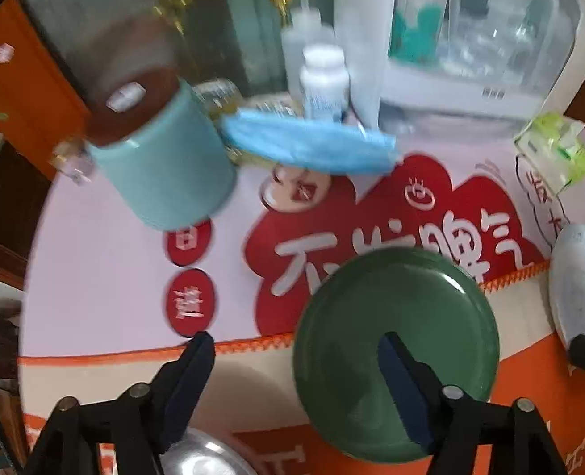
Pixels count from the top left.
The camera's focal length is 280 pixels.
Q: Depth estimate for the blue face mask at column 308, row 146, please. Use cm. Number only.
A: 25.8
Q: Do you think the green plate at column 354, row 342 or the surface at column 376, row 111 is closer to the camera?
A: green plate at column 354, row 342
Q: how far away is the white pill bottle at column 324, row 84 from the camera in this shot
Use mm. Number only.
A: 240
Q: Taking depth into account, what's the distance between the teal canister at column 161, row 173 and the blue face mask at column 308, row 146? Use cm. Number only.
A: 13.9
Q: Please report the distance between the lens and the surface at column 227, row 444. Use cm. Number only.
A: 12.7
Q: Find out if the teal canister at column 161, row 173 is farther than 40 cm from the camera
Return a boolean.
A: False
